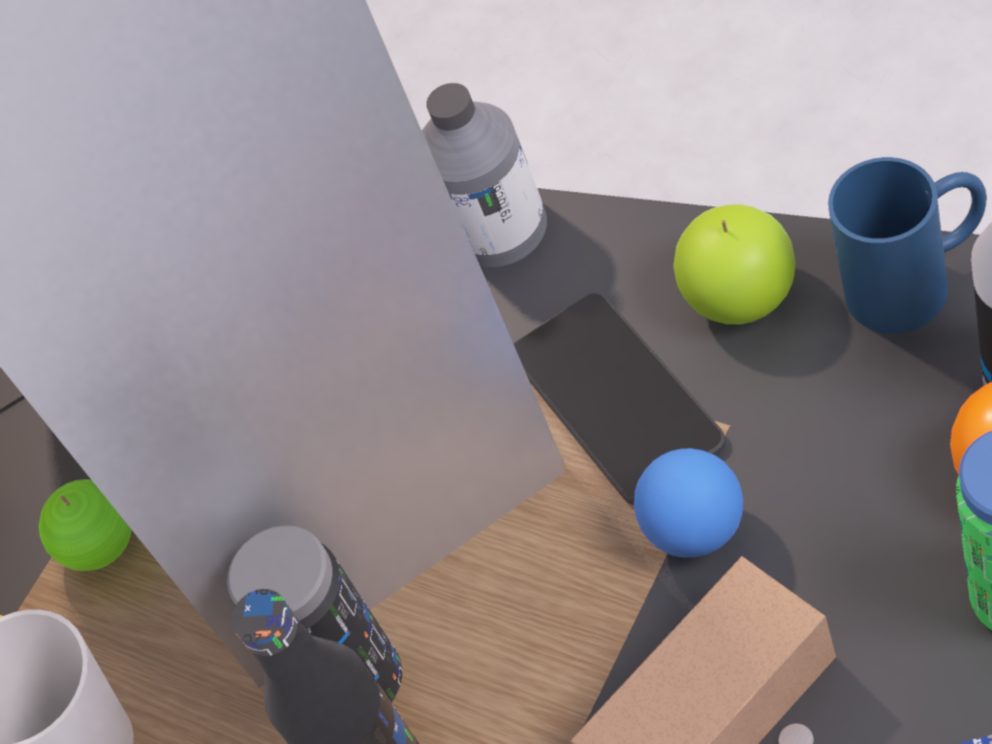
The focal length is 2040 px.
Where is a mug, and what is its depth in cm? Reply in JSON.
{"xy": [906, 263], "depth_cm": 126.1}
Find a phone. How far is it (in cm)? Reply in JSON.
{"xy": [613, 391], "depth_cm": 134.0}
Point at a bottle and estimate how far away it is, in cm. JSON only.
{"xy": [314, 680], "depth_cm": 108.4}
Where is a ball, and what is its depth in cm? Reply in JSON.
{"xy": [688, 503], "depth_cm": 121.8}
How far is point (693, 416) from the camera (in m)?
1.315
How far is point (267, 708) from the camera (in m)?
1.114
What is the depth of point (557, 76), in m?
2.379
